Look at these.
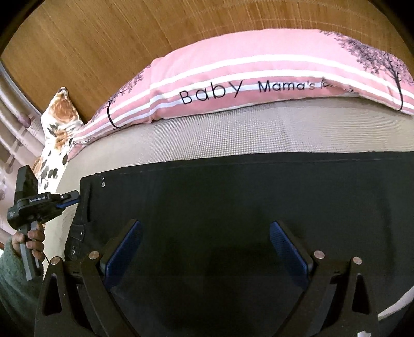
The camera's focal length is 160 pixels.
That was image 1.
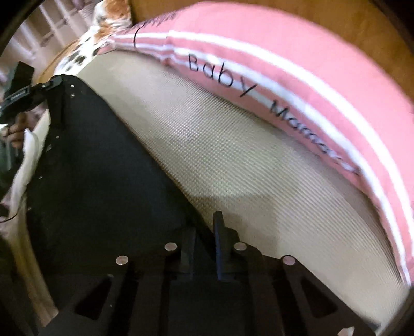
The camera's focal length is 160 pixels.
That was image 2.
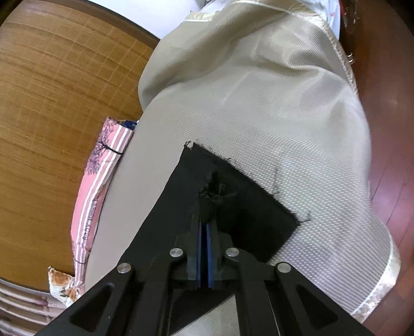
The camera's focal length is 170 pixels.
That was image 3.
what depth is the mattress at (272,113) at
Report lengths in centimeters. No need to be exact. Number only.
25
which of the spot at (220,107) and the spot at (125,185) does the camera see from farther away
spot at (125,185)
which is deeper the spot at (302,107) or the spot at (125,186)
spot at (125,186)
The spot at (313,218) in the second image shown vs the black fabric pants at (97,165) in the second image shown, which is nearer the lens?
spot at (313,218) in the second image shown
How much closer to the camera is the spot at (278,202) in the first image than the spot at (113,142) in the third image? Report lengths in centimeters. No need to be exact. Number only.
32
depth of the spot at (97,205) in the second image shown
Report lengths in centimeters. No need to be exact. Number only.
15
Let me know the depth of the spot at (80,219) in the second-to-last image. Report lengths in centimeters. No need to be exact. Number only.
15
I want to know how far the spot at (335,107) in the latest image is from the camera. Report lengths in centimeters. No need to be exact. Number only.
19
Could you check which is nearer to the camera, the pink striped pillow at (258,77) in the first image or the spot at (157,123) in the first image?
pink striped pillow at (258,77) in the first image
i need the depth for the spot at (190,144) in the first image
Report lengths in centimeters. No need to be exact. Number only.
23
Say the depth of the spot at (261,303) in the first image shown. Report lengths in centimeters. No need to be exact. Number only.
10
